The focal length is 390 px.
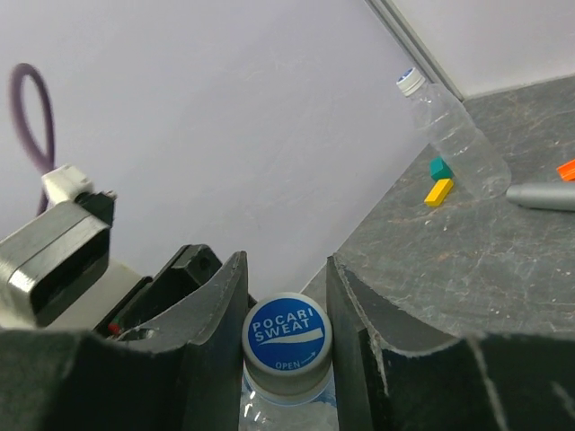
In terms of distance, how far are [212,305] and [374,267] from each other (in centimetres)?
57.2

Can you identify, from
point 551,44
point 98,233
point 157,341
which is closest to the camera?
point 157,341

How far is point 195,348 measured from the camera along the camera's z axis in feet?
0.22

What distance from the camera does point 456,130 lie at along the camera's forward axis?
0.50 m

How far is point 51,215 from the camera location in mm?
160

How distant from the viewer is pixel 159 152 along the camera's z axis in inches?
28.89

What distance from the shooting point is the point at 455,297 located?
0.46m

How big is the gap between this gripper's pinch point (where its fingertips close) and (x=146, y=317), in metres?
0.09

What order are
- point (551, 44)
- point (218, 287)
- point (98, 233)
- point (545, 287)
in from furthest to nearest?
point (551, 44), point (545, 287), point (98, 233), point (218, 287)

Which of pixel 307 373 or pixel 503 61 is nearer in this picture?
pixel 307 373

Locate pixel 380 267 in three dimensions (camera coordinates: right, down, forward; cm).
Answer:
(15.1, 8.4, 62.7)

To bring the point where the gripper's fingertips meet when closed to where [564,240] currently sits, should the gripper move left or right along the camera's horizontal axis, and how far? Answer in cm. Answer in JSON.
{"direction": "right", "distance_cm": 29.5}

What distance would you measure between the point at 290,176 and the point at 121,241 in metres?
0.35

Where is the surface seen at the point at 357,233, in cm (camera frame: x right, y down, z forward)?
(13.8, 3.6, 76.5)

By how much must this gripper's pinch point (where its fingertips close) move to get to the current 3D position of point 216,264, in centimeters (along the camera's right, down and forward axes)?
(-4.0, 1.0, 6.8)

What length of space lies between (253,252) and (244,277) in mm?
689

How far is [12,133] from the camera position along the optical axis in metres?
0.66

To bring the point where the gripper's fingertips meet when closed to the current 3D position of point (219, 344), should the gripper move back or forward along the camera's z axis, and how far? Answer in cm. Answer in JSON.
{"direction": "back", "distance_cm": 6.3}

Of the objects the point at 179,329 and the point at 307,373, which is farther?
the point at 307,373

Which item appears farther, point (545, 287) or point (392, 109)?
point (392, 109)

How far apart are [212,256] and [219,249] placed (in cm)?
58.3

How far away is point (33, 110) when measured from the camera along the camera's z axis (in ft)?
2.17

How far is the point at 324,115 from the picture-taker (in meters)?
0.82

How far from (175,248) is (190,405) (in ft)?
2.40

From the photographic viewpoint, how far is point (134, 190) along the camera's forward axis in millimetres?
730

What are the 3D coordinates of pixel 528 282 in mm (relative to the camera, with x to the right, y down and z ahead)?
(255, 71, 404)
